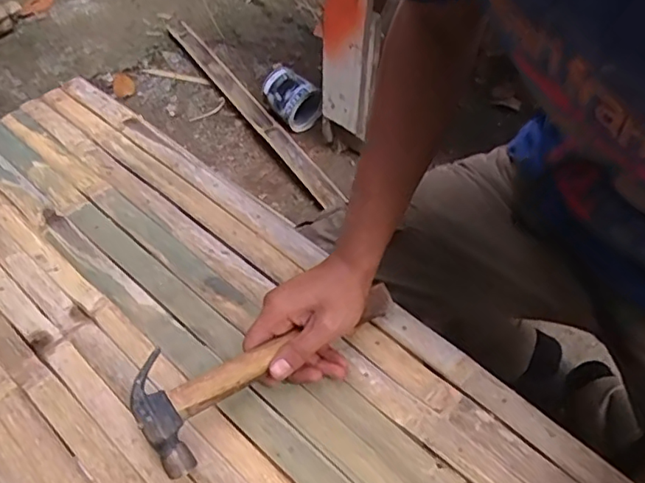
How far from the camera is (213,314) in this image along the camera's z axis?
21.22 inches

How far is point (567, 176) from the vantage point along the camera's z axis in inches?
19.84

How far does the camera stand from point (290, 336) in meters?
0.48

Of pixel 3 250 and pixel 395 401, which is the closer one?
pixel 395 401

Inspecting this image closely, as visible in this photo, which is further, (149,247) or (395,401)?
(149,247)

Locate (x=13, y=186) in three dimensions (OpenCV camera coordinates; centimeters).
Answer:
(-35.1, -6.2, 63.4)

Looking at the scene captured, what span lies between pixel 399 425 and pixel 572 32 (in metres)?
0.34

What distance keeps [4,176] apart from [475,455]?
1.905ft

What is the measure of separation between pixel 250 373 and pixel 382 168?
20.7cm

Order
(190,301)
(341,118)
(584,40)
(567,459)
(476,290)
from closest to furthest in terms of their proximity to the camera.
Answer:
(584,40)
(567,459)
(190,301)
(476,290)
(341,118)

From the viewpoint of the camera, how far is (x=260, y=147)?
4.487ft

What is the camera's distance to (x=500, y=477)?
45.5cm

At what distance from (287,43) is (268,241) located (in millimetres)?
1193

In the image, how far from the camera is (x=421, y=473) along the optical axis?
1.493 ft

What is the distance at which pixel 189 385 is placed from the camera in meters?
0.44

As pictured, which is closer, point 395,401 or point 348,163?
point 395,401

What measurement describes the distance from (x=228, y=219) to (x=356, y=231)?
0.18m

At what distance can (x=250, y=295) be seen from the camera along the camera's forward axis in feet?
1.81

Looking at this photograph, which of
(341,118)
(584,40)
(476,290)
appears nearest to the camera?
(584,40)

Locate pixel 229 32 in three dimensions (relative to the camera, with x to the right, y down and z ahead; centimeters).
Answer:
(-27.6, -62.3, 165.9)

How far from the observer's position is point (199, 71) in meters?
1.54

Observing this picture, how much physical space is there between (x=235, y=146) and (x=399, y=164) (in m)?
0.93

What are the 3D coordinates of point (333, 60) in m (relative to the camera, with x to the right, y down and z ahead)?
(0.022, -0.366, 1.125)
